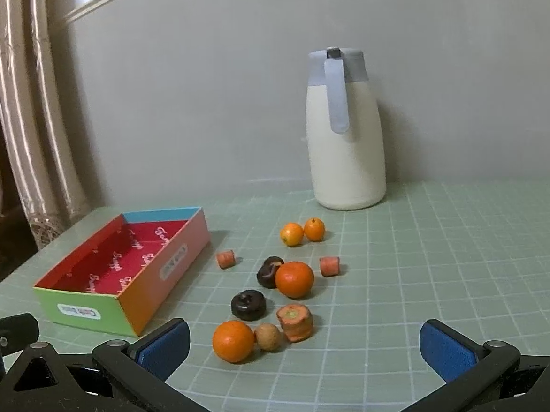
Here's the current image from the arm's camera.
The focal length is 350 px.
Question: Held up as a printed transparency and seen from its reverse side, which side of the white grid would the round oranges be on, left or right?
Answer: Right.

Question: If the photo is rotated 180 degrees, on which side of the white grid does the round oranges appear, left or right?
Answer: Right.

